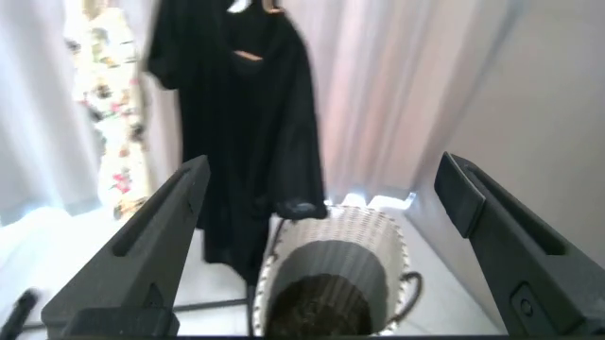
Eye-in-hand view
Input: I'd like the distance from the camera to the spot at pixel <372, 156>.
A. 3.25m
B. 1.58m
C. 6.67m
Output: B. 1.58m
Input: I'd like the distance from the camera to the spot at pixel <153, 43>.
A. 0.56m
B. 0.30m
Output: A. 0.56m
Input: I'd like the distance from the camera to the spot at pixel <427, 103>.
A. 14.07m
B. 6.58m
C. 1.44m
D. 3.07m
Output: C. 1.44m
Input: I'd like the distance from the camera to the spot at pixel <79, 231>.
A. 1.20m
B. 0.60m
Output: A. 1.20m
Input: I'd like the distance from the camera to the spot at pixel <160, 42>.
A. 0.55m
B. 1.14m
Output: A. 0.55m
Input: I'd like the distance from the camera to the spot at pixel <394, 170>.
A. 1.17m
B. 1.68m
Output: B. 1.68m
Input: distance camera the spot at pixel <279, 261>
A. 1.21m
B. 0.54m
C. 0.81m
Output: C. 0.81m
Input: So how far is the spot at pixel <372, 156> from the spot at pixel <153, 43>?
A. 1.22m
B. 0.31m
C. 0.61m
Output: A. 1.22m
